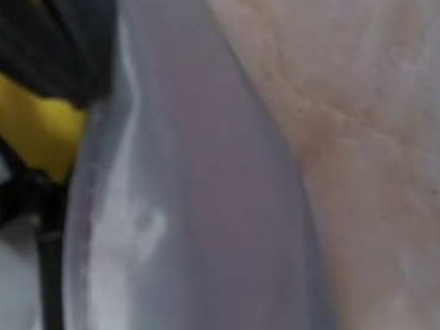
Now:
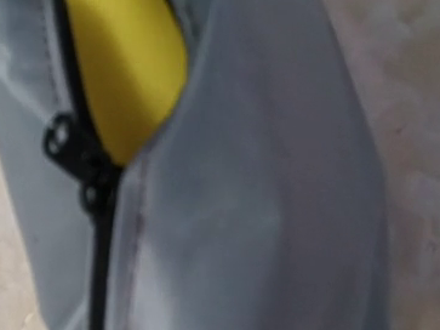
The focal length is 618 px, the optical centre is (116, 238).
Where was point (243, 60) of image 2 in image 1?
moved
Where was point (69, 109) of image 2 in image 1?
moved
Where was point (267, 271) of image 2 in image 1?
moved
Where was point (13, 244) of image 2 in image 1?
hidden
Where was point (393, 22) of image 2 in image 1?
out of view
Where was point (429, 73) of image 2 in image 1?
out of view
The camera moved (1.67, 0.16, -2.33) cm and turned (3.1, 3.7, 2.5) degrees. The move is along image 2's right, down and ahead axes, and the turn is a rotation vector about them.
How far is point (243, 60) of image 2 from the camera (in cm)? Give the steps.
Same point in image 1: it moved, so can't triangulate
Depth ≈ 8.8 cm
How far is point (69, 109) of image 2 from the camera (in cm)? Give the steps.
Same point in image 1: it moved, so can't triangulate
Depth ≈ 10.1 cm
